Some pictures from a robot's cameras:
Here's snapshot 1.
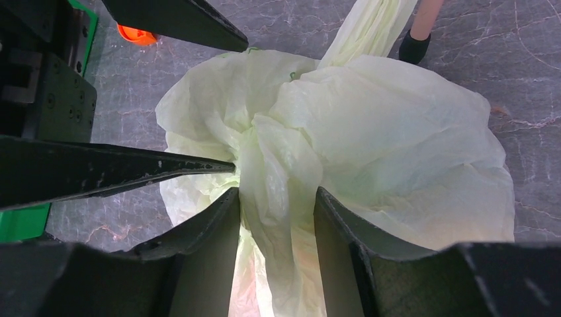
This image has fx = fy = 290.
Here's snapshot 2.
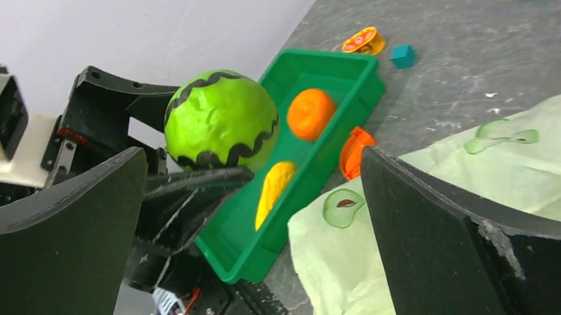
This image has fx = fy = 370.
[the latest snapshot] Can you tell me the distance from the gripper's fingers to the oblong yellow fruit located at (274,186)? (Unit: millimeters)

It measures 390 millimetres.

